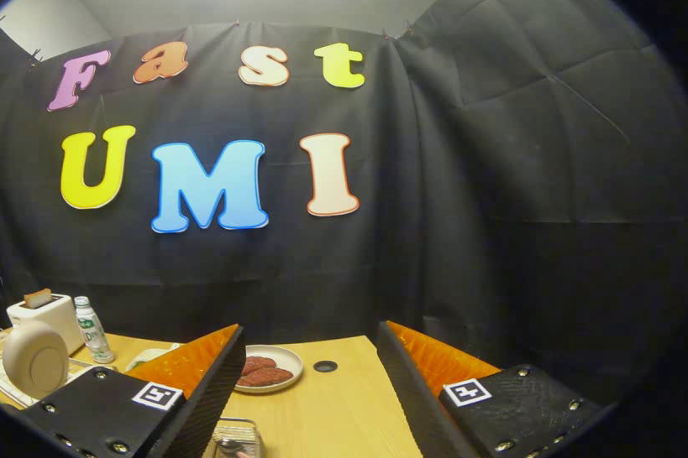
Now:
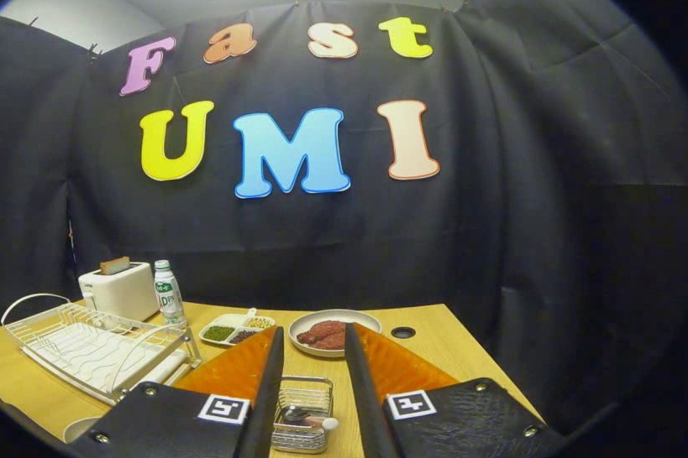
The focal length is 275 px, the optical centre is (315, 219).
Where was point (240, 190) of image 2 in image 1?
[157, 224]
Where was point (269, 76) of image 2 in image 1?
[194, 102]
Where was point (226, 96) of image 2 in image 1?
[148, 122]
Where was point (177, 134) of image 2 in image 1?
[97, 160]
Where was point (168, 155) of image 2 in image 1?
[87, 182]
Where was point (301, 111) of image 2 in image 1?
[223, 142]
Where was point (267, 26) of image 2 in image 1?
[202, 46]
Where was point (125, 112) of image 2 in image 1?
[50, 130]
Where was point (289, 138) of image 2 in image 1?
[208, 171]
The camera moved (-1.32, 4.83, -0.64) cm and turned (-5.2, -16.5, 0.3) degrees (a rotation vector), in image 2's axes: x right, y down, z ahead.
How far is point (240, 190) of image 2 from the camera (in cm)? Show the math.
In image 1: (157, 224)
Lens distortion: too large to triangulate
Depth by eye ≈ 84.3 cm
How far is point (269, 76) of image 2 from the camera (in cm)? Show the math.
In image 1: (194, 102)
Lens distortion: too large to triangulate
Depth by eye ≈ 83.9 cm
